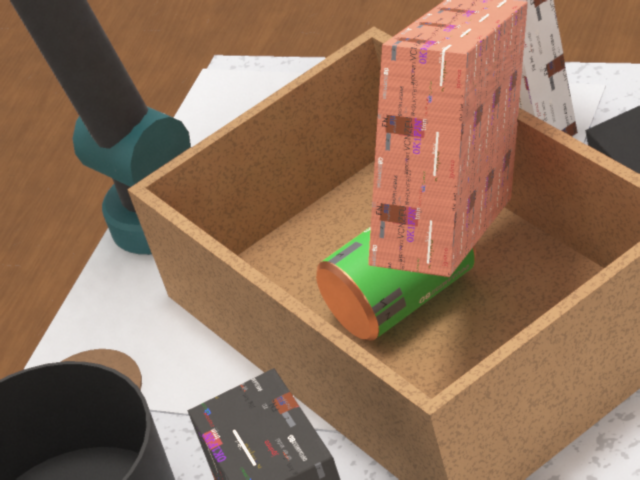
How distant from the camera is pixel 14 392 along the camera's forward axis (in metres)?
1.536

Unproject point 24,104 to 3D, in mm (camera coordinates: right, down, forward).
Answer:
(-444, -204, 3040)

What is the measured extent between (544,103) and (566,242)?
0.134 meters

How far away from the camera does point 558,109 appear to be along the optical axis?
1705 mm

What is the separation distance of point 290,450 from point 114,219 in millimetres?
471

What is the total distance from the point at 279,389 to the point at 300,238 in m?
0.362

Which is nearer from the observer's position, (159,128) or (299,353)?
(299,353)

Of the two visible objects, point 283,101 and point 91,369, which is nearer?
point 91,369

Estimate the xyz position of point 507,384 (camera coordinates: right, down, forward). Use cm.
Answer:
(13.0, 10.0, 139.9)

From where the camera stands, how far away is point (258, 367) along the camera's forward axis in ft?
5.273

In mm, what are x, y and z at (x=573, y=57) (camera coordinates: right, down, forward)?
(353, -254, 2820)

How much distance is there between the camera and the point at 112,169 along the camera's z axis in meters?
1.690

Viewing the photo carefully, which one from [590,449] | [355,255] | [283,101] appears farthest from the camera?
[283,101]

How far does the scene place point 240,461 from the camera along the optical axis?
1.321 m

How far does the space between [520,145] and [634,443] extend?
267 mm

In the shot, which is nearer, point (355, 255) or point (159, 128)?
point (355, 255)

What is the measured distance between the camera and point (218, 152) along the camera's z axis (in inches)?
64.91

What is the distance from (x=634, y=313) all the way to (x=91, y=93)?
0.480 metres

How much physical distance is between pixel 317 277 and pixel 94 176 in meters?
1.318

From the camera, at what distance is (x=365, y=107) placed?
173.0 centimetres

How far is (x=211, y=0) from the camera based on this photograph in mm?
3135

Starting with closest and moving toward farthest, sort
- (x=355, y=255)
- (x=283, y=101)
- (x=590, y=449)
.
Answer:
(x=590, y=449) < (x=355, y=255) < (x=283, y=101)

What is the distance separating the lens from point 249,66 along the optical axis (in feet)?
6.306
